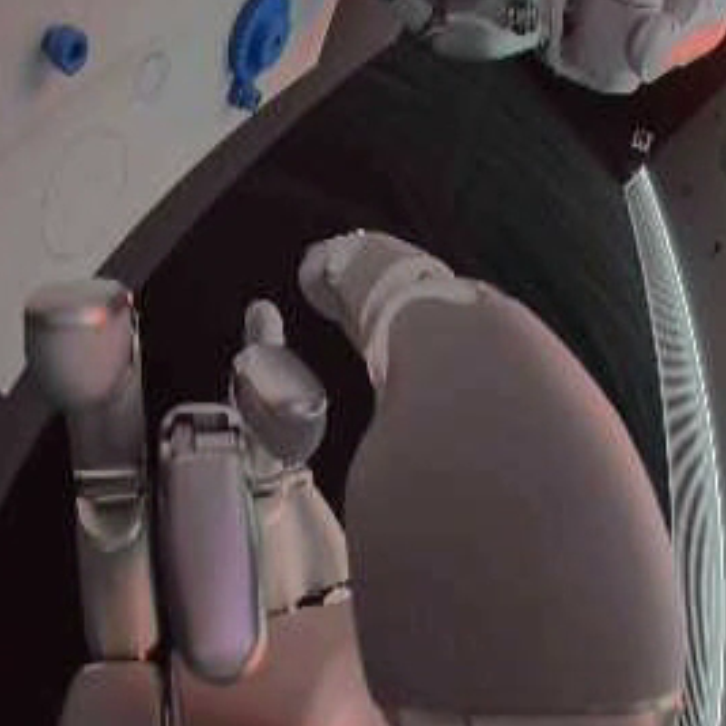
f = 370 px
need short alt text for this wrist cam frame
A grey robot hand seen from its wrist, with blue parts at the upper left.
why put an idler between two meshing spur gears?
An idler makes the output turn the same way as the input without changing the overall ratio.
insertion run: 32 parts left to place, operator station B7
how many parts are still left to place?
There are 32 parts left to place.
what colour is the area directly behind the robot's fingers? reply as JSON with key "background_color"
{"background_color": "black"}
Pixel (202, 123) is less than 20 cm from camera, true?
no
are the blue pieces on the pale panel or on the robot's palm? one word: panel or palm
Panel
